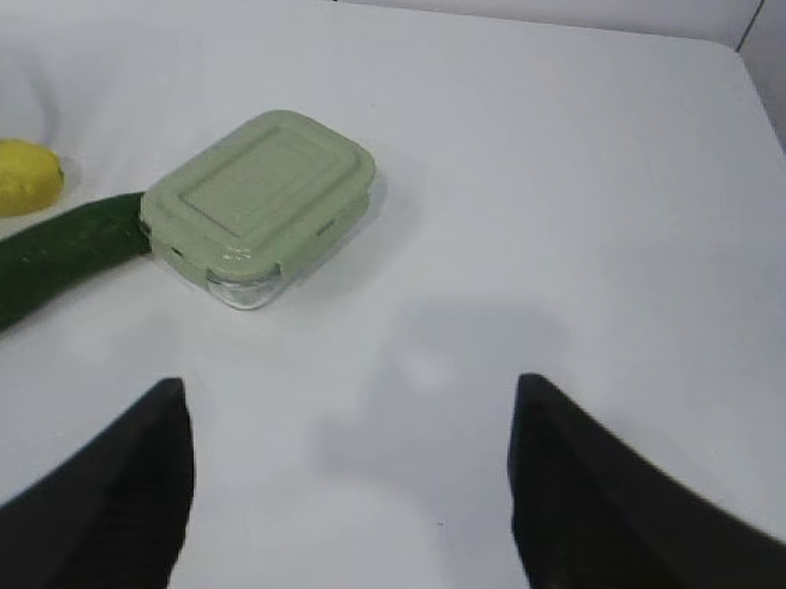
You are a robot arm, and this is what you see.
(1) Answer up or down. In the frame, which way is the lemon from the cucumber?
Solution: Up.
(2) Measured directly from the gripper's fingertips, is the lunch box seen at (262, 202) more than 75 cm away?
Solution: No.
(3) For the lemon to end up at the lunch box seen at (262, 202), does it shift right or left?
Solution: Right.
